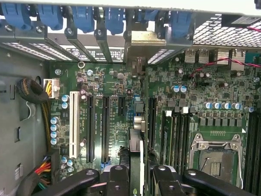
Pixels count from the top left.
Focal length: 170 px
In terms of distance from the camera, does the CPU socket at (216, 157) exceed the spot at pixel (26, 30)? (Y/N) Y
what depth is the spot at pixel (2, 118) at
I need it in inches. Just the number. 5.6
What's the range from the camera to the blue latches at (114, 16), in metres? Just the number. 0.104
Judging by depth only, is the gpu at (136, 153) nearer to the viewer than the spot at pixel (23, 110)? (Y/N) Y
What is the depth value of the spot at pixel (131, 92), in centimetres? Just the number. 22.9
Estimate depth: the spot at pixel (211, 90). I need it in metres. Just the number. 0.236
